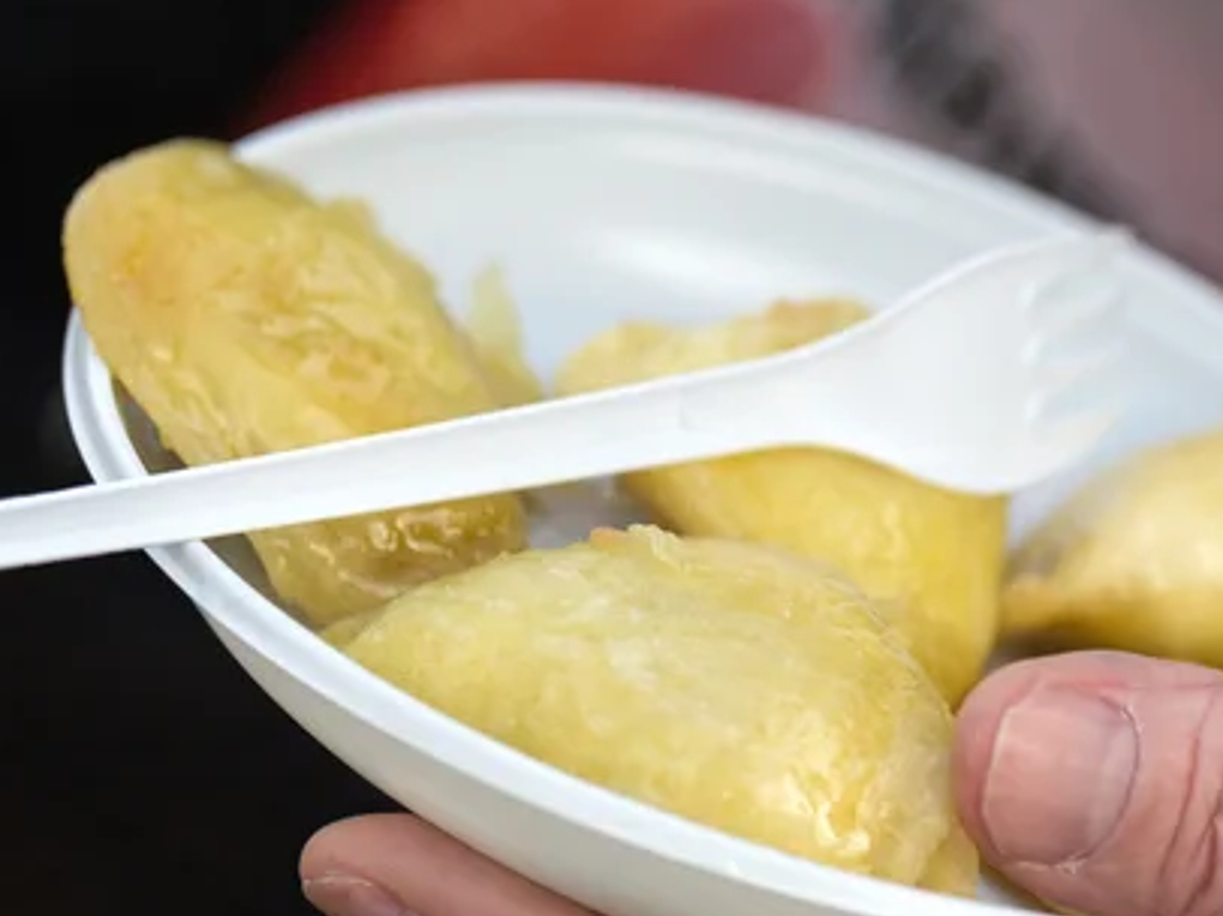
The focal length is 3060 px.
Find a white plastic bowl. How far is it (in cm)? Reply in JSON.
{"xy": [718, 257], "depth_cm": 38.6}
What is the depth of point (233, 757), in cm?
43.3
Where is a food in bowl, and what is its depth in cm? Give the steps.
Position in the image: (694, 691)
Edges: (338, 631), (947, 775)
Apparent span = √((947 − 338)² + (775 − 631)²) = 626 px
True span ≈ 5.9 cm
Depth = focal length × true span ÷ apparent span = 3060 × 5.9 ÷ 626 = 28.8 cm
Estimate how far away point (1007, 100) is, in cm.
49.5
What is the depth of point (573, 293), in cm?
37.5
